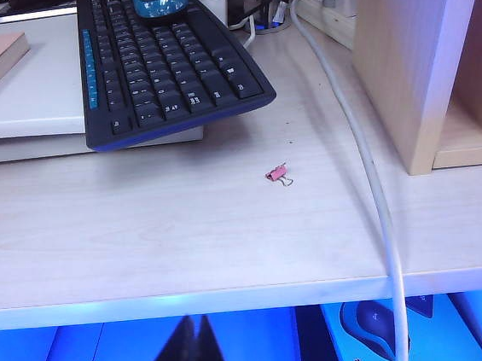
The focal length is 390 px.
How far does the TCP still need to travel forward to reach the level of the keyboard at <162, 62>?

27.5cm.

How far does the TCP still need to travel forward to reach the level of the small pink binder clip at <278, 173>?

21.4cm.

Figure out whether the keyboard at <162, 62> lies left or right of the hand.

Left.

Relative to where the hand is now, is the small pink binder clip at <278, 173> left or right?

Right.

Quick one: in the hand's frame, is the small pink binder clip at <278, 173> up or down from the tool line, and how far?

9.0cm down.

